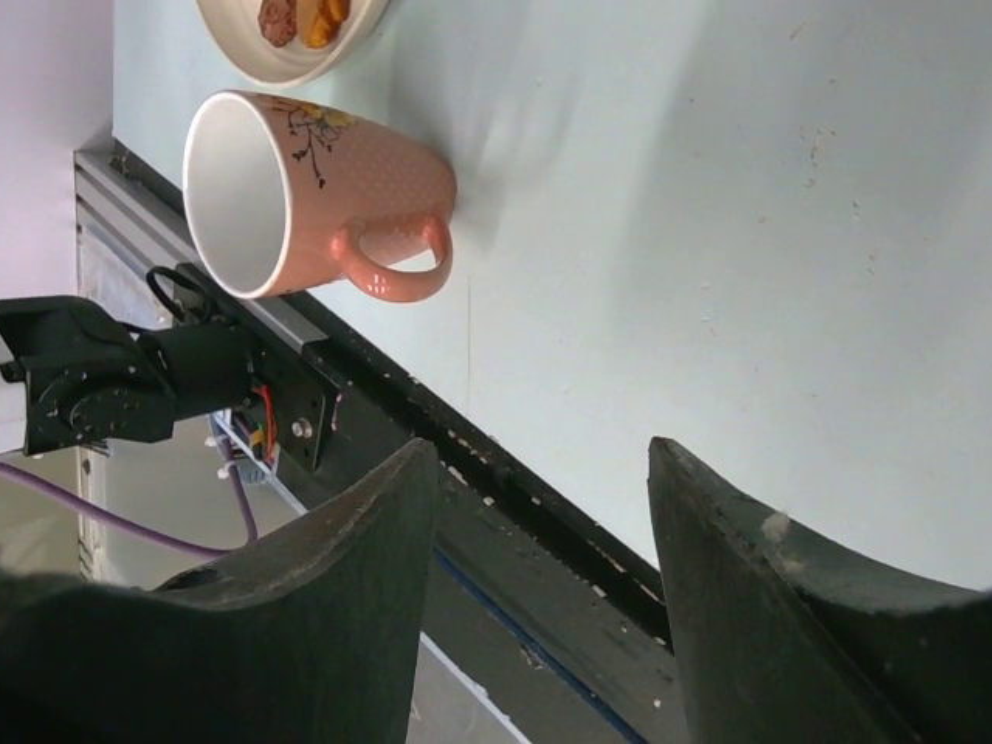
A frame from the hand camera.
If this photo were printed and then turned round through a full circle, which side would the mug be on, right or left?
left

Seen from the wrist camera, if the mug were carried over to a box held by the gripper, which way would the mug move, left or right?
right

